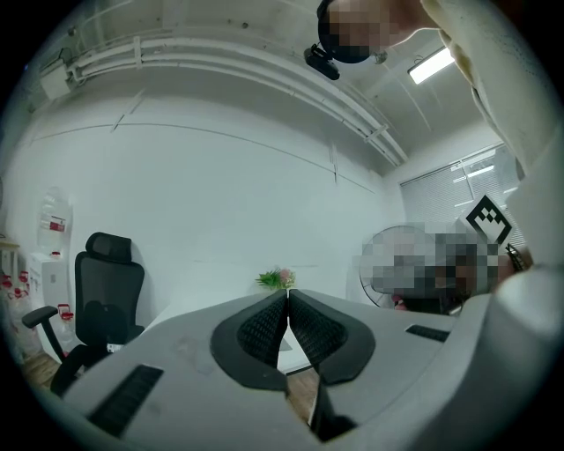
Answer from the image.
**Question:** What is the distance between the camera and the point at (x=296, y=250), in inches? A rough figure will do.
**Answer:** 43 inches.

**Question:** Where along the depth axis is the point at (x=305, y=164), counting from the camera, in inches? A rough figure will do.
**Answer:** About 53 inches.

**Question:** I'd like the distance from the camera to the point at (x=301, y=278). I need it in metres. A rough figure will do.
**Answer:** I'd say 1.06 metres.

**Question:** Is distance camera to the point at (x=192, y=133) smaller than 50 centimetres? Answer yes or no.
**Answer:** No.

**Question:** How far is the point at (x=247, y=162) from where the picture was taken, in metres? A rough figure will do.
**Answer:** The camera is 1.06 metres from the point at (x=247, y=162).

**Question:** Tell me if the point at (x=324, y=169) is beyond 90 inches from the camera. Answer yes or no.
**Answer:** No.

